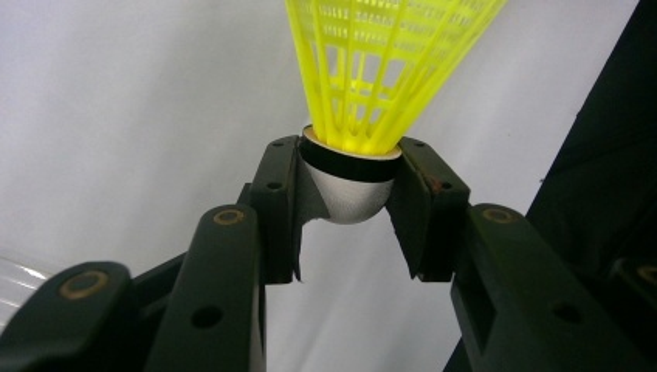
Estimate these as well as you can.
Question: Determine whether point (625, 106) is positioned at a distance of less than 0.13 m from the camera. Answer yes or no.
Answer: no

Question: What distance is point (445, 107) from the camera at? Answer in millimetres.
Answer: 159 mm

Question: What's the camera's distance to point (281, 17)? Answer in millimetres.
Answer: 145 mm

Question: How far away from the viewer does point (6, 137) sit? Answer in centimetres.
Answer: 13.9 cm

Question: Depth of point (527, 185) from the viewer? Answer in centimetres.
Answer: 17.0 cm

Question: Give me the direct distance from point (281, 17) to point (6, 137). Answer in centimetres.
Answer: 12.5 cm

